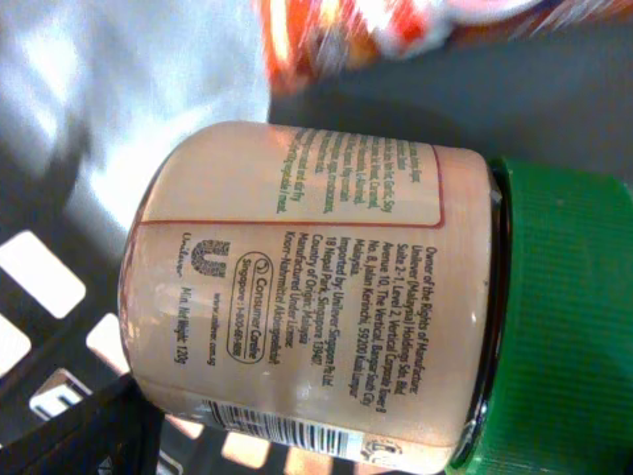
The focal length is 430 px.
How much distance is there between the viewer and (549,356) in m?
0.061

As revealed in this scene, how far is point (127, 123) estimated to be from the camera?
130 millimetres

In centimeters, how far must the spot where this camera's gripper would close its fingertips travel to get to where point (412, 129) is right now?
7.0

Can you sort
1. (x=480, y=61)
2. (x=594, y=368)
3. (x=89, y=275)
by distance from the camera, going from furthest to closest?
(x=89, y=275)
(x=480, y=61)
(x=594, y=368)

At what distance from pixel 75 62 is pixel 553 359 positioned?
0.136m

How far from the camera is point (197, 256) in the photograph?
0.070m

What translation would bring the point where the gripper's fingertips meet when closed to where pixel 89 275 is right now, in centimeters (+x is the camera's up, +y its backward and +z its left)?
(2.1, -5.6, 8.2)

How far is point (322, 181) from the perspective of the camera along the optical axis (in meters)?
0.073

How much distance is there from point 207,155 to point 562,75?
0.288 ft

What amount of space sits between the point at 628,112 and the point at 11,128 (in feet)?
0.574

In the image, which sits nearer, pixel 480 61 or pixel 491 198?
pixel 491 198

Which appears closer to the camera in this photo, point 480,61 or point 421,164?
point 421,164

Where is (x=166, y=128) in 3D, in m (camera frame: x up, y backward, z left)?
(0.032, -0.129, 0.044)

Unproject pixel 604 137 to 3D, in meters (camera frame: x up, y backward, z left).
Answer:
(0.026, -0.107, -0.076)

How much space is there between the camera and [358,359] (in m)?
0.065

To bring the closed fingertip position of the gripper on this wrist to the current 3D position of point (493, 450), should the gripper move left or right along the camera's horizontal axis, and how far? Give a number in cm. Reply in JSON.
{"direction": "right", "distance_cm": 2.2}

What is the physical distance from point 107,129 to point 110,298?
59 millimetres

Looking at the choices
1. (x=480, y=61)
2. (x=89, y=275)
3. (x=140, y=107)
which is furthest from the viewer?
(x=89, y=275)

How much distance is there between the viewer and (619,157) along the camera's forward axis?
0.358ft

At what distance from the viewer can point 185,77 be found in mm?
120

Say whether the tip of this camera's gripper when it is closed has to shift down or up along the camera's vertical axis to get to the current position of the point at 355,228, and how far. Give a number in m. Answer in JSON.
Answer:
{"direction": "up", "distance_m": 0.035}

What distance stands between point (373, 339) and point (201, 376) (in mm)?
29

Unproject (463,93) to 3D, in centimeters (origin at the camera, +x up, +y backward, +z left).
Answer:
(3.8, -10.9, -3.8)

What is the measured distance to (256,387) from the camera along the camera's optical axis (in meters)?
0.070

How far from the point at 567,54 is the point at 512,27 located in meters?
0.016

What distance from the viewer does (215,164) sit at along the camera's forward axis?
0.078m

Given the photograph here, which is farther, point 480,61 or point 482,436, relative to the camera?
point 480,61
